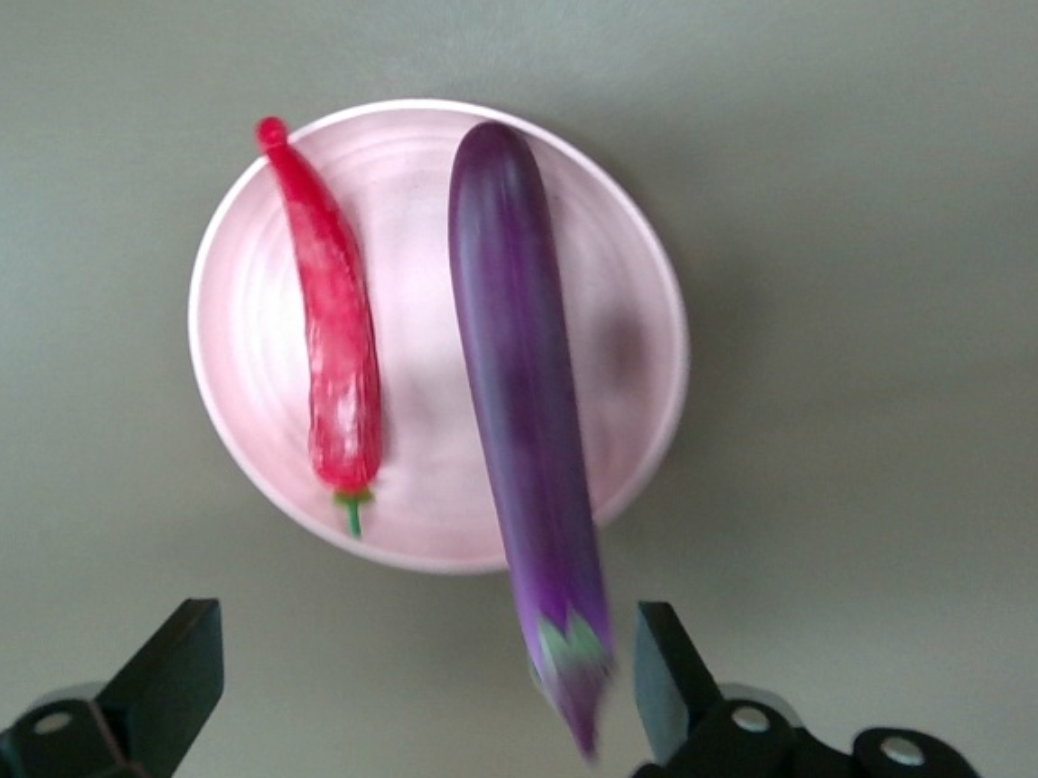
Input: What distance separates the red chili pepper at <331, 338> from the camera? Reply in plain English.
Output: Its depth is about 28.2 cm.
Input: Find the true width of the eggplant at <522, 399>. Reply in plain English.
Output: Roughly 3.6 cm.
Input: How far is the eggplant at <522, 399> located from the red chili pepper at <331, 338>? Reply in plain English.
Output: About 8.8 cm apart.
